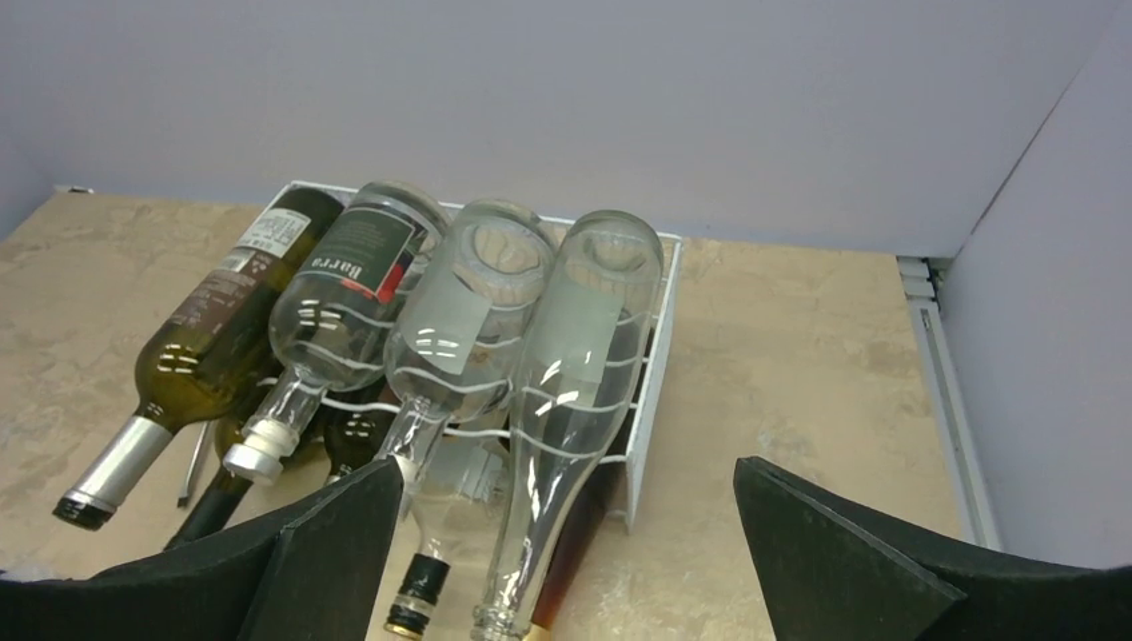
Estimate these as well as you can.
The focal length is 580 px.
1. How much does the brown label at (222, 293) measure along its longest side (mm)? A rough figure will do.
The longest visible dimension of the brown label at (222, 293) is 75 millimeters.
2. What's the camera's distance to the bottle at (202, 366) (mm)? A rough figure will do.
The picture puts the bottle at (202, 366) at a depth of 395 millimeters.
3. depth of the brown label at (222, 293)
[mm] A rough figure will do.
Seen from the camera, the brown label at (222, 293) lies at a depth of 417 millimeters.
